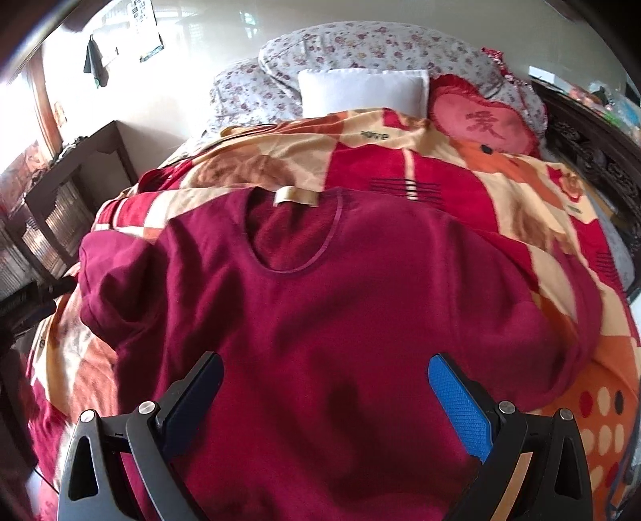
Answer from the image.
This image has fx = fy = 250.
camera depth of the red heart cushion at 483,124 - 0.50 m
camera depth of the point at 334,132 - 0.40 m
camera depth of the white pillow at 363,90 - 0.53 m
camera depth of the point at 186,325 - 0.20 m
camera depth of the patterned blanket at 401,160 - 0.35 m
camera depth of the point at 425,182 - 0.33 m
